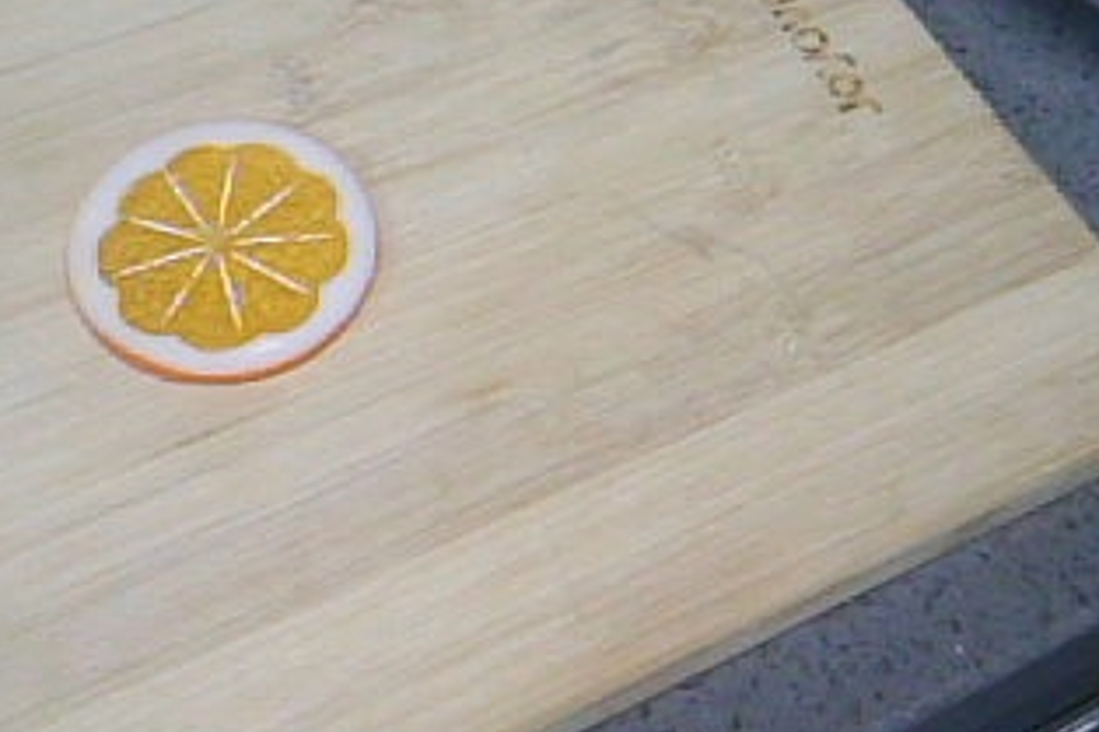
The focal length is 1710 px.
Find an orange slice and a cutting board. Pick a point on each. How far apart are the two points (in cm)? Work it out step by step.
Orange slice: pixel (222, 239), depth ≈ 32.2 cm
Cutting board: pixel (736, 316), depth ≈ 32.5 cm
Difference across the image ≈ 9.8 cm
Depth difference = 32.5 - 32.2 = 0.3 cm
Total distance = sqrt(difference across the image^2 + depth difference^2) = sqrt(9.8^2 + 0.3^2) = 9.8 cm
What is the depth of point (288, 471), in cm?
30.1
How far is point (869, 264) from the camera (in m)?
0.334
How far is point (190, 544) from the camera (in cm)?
29.2
